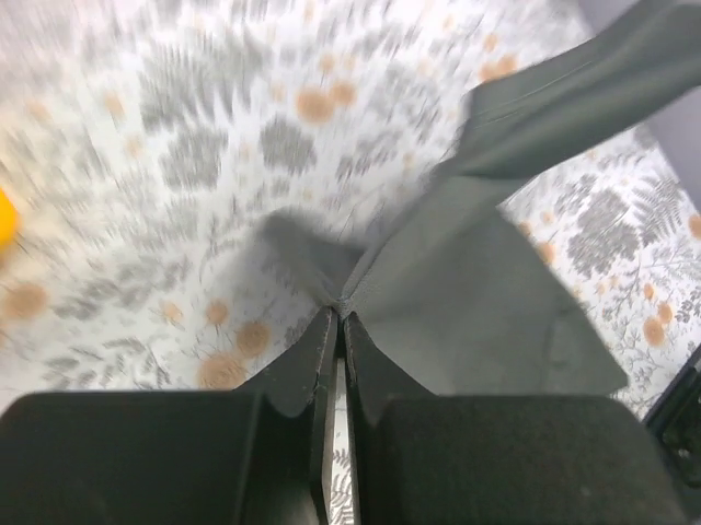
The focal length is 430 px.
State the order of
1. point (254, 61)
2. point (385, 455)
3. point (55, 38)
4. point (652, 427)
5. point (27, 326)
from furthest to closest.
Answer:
point (652, 427) > point (254, 61) > point (55, 38) > point (27, 326) > point (385, 455)

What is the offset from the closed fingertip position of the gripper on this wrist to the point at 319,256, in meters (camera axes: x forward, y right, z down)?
(0.276, -0.021, -0.028)

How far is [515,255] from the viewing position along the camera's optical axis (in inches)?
20.26

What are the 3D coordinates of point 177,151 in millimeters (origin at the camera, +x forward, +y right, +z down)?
(399, -153, -107)

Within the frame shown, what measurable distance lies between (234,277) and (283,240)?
5.9 cm

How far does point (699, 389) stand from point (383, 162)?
1.677 feet

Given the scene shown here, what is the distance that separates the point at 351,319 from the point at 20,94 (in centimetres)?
39.7

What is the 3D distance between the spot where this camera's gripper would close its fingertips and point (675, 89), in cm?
17.3

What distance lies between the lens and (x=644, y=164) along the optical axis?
0.646 meters

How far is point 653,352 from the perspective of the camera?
1.850ft

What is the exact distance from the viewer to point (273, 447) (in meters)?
0.040

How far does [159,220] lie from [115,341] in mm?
110

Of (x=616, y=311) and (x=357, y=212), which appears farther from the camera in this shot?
(x=616, y=311)

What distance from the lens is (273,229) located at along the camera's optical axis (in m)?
0.415

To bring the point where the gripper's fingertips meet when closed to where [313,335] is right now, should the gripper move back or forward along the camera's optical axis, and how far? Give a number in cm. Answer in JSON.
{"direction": "back", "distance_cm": 3.5}

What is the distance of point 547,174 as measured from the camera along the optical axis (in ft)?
1.855

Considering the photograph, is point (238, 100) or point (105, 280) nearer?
point (105, 280)

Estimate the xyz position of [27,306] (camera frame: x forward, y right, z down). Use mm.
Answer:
(331, -245, 31)

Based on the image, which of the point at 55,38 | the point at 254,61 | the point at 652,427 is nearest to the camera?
the point at 55,38

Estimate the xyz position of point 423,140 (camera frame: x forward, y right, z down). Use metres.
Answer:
(0.504, 0.096, -0.148)

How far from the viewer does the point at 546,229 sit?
543 millimetres

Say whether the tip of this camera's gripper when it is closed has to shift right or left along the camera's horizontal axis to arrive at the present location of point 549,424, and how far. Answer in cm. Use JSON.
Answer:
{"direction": "right", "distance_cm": 1.7}

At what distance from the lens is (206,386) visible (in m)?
0.363

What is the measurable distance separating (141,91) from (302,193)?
0.581 feet

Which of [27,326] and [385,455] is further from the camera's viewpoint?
[27,326]

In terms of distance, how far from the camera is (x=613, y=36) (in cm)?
19.7

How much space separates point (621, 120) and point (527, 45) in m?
0.514
